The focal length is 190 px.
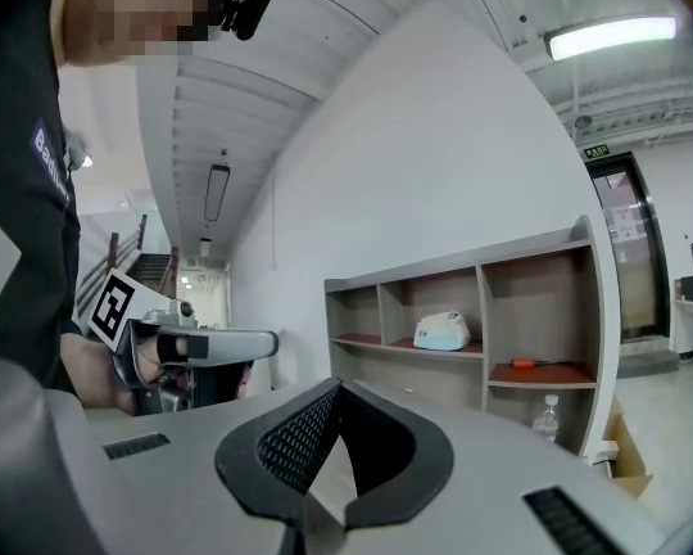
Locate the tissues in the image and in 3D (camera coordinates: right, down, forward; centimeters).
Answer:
(442, 332), at (24.8, 14.1, 46.6)

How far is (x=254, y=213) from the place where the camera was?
236.8 centimetres

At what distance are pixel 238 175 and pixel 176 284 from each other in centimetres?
271.0

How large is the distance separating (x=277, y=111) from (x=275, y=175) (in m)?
0.65

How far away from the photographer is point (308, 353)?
1.20m

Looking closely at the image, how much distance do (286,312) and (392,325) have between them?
1.04m

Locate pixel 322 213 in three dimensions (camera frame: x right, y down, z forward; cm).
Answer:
(-14.1, -38.1, 112.5)

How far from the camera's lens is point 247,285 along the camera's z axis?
2.48 m

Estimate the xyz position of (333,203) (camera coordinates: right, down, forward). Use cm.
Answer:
(-7.4, -41.5, 104.9)

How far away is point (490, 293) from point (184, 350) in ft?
1.98

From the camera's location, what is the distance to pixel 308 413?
7.5 centimetres

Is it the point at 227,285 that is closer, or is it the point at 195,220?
the point at 195,220

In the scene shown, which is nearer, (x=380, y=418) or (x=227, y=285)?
(x=380, y=418)

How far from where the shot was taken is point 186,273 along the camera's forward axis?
3.77 metres

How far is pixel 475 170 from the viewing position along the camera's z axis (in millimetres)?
499

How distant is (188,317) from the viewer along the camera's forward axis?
0.598ft

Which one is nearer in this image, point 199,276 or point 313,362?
point 313,362

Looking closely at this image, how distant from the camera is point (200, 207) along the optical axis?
2436mm
